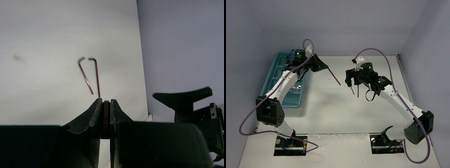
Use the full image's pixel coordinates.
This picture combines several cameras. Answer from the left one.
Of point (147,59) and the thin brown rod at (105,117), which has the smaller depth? thin brown rod at (105,117)
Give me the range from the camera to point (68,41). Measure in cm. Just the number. 38.6
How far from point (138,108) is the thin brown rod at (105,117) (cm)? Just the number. 64.6
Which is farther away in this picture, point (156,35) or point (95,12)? point (156,35)
